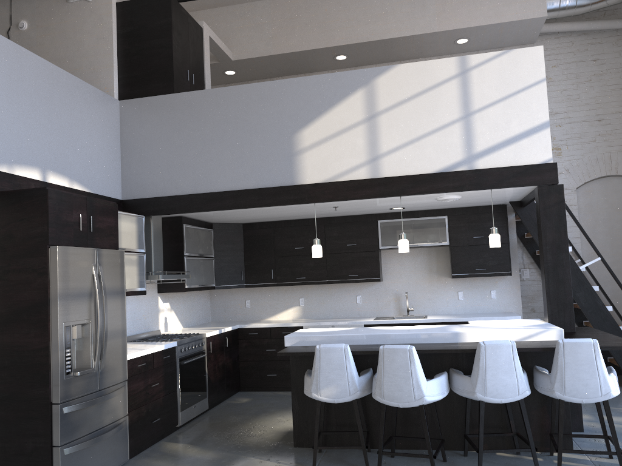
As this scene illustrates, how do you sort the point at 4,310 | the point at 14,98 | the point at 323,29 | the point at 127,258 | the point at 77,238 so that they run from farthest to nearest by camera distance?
the point at 323,29 → the point at 127,258 → the point at 14,98 → the point at 77,238 → the point at 4,310

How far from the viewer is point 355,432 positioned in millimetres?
4454

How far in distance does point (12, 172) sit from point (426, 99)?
369cm

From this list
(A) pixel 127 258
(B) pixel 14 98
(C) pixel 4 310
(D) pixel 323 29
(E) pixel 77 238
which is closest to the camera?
(C) pixel 4 310

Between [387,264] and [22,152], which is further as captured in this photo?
[387,264]

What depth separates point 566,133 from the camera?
743cm

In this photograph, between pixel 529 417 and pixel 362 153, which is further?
pixel 362 153

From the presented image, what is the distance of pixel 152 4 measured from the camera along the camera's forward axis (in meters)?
5.92

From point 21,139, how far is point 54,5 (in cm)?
256

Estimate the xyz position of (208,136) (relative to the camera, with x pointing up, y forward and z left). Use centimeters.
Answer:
(109, 564, 107)

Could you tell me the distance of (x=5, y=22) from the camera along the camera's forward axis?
6.24 meters

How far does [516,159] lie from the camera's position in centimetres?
496

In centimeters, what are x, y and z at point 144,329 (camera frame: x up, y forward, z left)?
(-101, 614, 189)

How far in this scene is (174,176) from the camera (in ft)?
18.7

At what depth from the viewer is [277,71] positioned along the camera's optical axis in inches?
321

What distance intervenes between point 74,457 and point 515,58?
16.3 ft

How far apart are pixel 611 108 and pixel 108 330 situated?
22.8 ft

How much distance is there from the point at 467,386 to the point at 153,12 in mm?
4993

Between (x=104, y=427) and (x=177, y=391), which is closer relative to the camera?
(x=104, y=427)

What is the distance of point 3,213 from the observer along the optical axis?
386 cm

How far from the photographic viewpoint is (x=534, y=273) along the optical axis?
7.42 meters

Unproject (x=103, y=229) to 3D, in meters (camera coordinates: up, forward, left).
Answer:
(0.10, 4.41, 1.70)

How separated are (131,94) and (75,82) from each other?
822 mm
